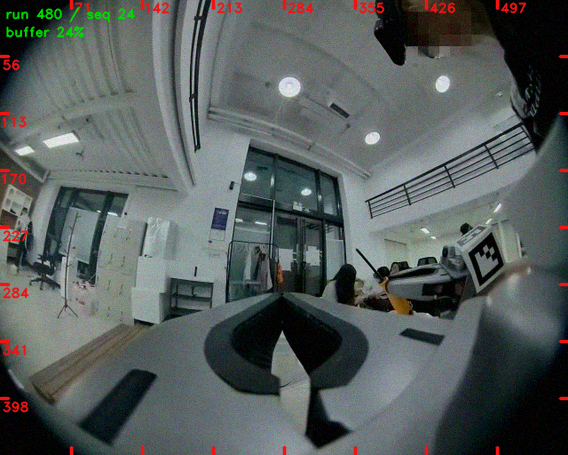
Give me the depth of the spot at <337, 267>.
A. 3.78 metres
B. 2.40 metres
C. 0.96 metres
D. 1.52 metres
A.
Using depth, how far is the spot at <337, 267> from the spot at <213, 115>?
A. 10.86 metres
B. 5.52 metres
B.
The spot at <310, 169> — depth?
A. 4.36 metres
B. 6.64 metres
A.
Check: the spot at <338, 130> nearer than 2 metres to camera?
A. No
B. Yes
A.
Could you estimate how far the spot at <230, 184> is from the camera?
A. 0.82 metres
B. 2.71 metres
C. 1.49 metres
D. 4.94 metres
B.
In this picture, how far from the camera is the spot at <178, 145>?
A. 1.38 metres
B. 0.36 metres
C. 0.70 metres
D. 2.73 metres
A.
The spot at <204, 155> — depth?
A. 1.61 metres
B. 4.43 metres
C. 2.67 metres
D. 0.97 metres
C.
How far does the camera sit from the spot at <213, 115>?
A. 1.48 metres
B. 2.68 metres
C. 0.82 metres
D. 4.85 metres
B.
